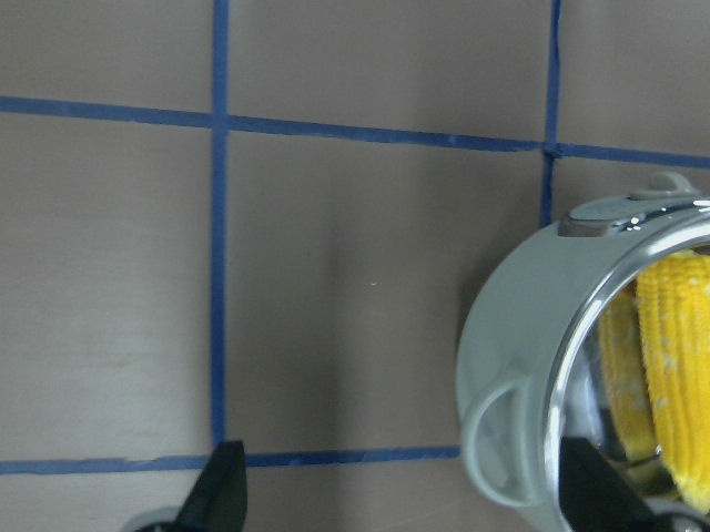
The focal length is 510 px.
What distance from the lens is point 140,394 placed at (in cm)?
34.9

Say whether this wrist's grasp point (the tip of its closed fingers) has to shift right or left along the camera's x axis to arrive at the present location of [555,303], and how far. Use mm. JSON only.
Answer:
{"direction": "right", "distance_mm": 93}

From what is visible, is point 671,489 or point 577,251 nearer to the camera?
point 577,251

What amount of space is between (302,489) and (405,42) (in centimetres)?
33.1

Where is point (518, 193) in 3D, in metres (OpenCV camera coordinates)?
(0.122, -0.057, 0.391)

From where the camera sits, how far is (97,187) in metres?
0.337

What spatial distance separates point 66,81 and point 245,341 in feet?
0.675

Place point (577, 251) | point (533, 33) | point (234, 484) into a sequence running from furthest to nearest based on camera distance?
1. point (533, 33)
2. point (577, 251)
3. point (234, 484)

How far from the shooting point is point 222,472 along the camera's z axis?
12.7 centimetres

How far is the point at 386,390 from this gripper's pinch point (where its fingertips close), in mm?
223

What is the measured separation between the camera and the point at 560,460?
0.475 feet

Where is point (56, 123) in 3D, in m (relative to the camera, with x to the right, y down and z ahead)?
(-0.194, -0.093, 0.330)

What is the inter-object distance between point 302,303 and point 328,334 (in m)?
0.030

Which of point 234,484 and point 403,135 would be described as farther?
point 403,135

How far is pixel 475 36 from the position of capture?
377mm

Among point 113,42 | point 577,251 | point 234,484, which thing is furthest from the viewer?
point 113,42

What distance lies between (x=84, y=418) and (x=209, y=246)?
141mm

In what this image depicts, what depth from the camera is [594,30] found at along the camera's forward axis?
0.394 m

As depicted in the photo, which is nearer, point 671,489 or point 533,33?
point 671,489

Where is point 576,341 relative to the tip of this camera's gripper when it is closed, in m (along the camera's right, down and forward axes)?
(0.097, -0.021, 0.097)

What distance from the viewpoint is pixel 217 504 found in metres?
0.118

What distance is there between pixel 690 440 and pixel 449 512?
176 mm

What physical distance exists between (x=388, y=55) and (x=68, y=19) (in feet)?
0.693

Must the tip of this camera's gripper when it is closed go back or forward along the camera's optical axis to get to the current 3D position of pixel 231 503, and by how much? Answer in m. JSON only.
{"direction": "back", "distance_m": 0.030}

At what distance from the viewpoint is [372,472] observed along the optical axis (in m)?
0.382

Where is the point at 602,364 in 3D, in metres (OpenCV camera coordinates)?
(0.178, 0.070, 0.373)

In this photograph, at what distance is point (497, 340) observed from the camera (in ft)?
1.024
